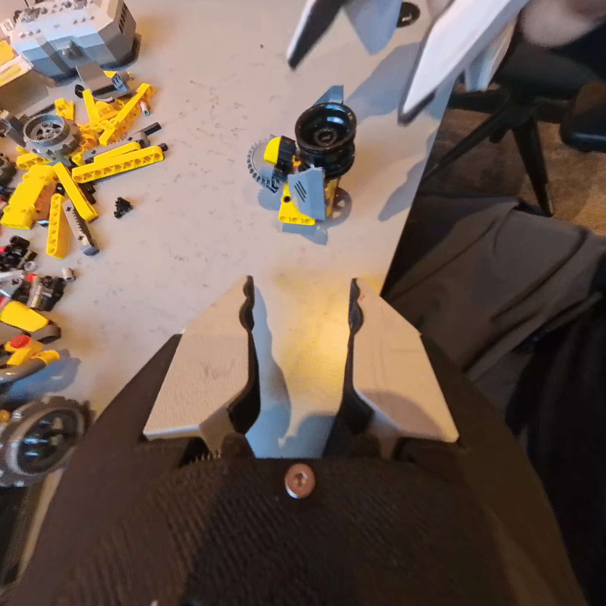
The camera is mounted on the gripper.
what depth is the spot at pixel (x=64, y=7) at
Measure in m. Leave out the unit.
0.227
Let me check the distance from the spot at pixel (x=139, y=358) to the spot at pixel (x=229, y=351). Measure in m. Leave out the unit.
0.109
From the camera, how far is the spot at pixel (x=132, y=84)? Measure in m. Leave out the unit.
0.242
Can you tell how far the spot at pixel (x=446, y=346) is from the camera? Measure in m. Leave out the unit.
0.223
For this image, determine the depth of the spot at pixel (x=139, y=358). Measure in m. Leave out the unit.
0.158
